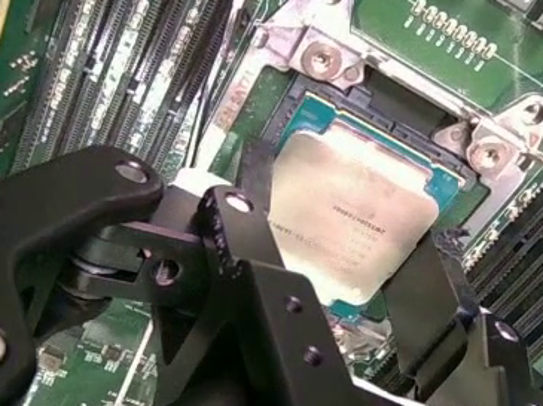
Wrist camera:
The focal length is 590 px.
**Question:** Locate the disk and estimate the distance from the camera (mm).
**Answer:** I can't spot any disk.

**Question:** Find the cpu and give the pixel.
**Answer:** (350, 207)

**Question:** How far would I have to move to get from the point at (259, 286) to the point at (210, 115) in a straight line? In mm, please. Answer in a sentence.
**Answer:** I get 68 mm.

